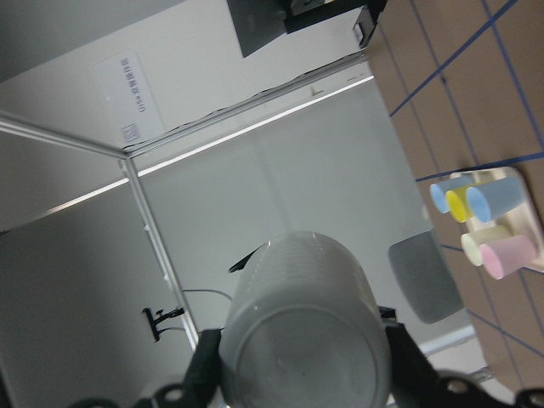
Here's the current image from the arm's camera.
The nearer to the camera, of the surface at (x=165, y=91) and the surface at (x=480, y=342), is the surface at (x=480, y=342).
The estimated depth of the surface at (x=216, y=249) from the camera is 2.6 m.
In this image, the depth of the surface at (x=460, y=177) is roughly 0.9 m.
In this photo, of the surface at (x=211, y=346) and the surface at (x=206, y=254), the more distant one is the surface at (x=206, y=254).
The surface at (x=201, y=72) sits 2.6 m from the camera.
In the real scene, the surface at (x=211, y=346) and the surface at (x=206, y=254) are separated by 2.5 m, point to point.
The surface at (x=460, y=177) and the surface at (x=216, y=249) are 1.9 m apart.
